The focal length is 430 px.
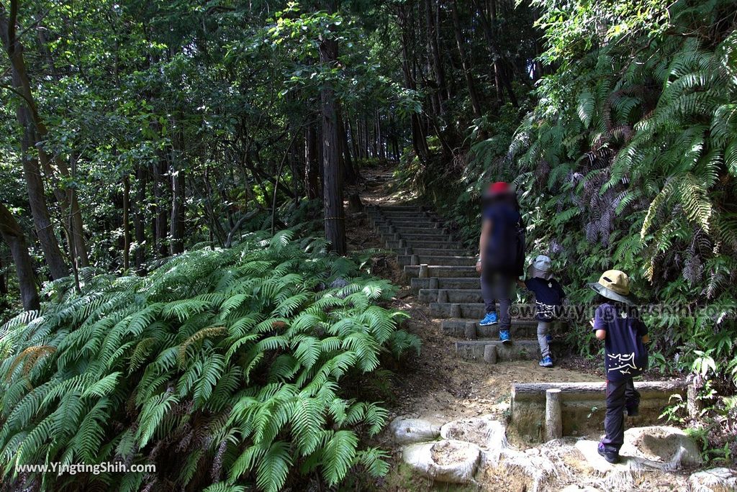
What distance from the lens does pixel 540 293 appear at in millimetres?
4914

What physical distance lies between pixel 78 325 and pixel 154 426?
2.10 meters

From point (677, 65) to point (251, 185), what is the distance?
30.8ft

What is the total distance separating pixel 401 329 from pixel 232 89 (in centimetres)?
480

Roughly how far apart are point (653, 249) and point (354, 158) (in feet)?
65.0

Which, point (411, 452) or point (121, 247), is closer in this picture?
point (411, 452)

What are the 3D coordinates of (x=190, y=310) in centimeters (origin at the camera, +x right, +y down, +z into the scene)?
(-185, 67, 442)

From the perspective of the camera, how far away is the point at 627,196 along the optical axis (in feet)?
15.4

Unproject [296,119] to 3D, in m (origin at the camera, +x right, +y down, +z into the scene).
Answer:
(-1.39, -2.46, 8.30)

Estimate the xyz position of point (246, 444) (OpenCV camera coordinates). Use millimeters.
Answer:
(-1007, 1642, 3518)

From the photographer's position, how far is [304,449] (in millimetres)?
3264

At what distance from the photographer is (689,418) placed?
12.2 feet

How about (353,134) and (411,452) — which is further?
(353,134)

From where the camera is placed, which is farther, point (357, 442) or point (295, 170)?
point (295, 170)

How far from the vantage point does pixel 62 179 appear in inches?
231

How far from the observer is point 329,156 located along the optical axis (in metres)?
7.11

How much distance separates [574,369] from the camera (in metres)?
4.77

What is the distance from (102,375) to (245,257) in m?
2.26

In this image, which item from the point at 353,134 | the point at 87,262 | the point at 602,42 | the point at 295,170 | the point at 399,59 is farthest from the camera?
the point at 353,134

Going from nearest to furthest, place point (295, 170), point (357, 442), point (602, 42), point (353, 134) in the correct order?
1. point (357, 442)
2. point (602, 42)
3. point (295, 170)
4. point (353, 134)

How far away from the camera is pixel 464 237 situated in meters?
9.16

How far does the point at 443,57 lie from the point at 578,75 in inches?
344

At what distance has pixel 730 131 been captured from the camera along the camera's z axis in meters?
3.83
